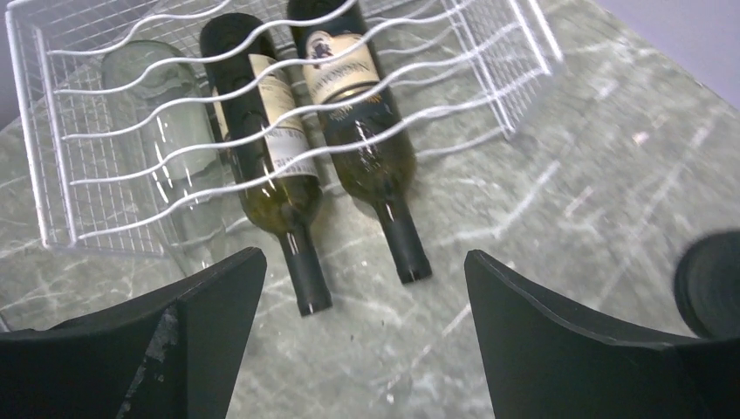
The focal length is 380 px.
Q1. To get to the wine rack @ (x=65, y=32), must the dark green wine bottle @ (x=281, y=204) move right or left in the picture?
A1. left

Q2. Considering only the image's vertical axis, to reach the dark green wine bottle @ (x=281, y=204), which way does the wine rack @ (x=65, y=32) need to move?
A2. down

